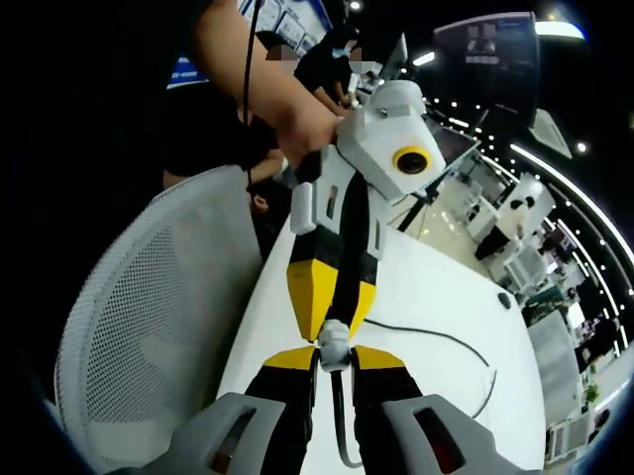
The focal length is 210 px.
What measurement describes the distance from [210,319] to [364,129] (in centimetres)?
29.2

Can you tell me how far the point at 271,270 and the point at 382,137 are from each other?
0.299 meters

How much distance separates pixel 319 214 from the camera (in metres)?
0.121

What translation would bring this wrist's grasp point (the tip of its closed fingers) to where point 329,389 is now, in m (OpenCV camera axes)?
(0.000, 0.144, 0.125)

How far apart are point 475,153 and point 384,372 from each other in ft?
21.570

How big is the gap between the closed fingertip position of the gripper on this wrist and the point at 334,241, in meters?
0.064

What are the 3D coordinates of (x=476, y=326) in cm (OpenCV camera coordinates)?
(45.8, 24.4, 48.4)

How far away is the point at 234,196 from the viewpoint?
0.935 ft

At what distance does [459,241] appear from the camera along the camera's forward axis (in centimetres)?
303.8

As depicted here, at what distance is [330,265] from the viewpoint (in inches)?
4.86

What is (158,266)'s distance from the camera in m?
0.181

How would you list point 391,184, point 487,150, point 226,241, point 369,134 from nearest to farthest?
point 369,134, point 391,184, point 226,241, point 487,150

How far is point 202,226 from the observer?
24.2cm

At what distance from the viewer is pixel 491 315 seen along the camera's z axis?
0.561 metres

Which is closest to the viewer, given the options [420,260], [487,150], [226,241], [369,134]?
[369,134]

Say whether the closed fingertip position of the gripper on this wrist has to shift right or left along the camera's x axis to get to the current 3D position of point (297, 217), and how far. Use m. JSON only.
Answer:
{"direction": "left", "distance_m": 0.021}

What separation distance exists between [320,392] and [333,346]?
0.643 feet

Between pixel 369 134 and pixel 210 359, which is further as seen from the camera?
pixel 210 359

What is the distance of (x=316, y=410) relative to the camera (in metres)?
0.221

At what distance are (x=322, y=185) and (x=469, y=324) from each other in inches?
23.86

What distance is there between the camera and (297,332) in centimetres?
30.0

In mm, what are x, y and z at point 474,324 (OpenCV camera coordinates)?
(444, 235, 485)

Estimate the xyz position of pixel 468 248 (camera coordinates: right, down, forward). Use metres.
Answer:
(2.440, 0.046, 3.028)

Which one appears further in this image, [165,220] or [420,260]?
[420,260]

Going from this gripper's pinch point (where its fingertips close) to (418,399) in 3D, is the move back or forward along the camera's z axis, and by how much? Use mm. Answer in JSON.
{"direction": "back", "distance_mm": 76}

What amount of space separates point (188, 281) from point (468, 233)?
4489mm

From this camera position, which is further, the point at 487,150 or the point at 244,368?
the point at 487,150
